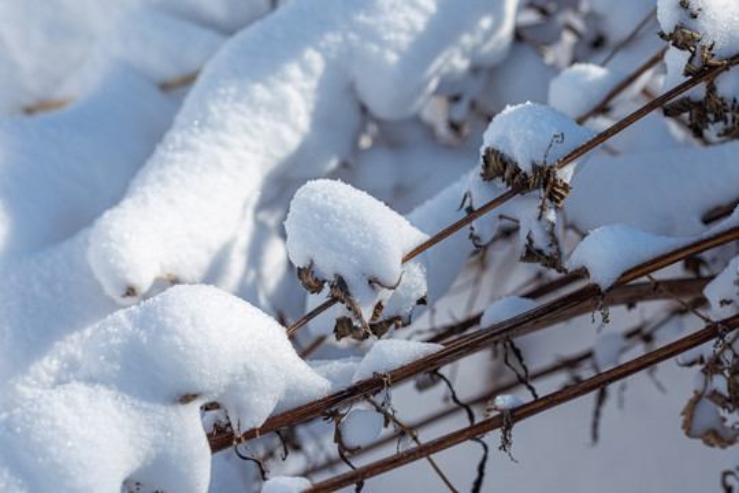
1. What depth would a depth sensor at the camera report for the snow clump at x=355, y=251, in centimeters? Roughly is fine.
43
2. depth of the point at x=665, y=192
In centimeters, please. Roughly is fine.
55
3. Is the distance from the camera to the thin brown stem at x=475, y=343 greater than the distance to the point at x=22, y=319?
No.
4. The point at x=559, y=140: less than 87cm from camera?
Yes.
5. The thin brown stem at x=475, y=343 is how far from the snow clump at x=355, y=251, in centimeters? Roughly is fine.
7
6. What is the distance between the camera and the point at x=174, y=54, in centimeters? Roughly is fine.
66
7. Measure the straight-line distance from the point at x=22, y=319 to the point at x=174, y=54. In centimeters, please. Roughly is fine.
22
